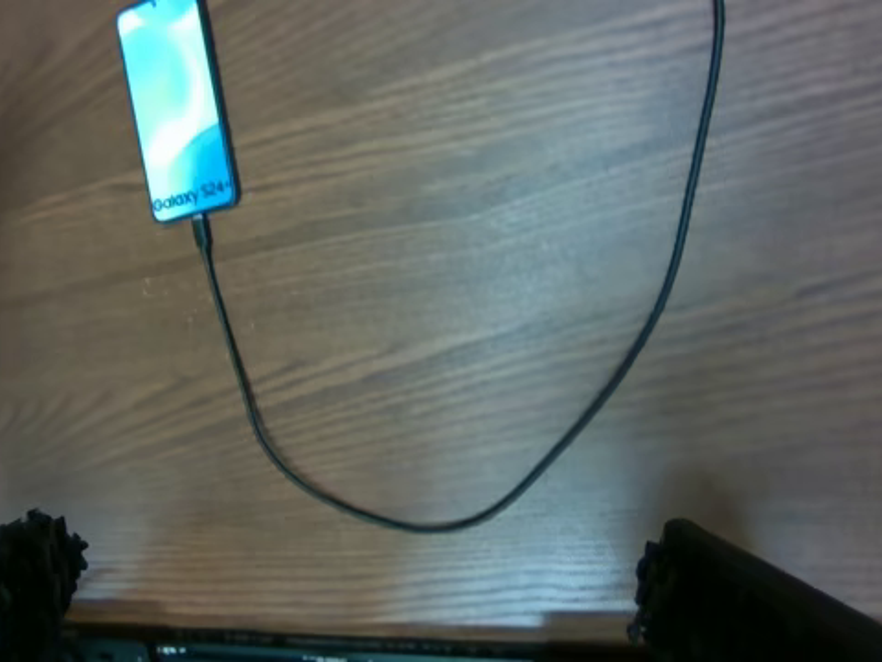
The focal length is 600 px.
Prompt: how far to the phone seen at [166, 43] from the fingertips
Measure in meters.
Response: 0.431 m

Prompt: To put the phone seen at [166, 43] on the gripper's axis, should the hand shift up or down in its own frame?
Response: up

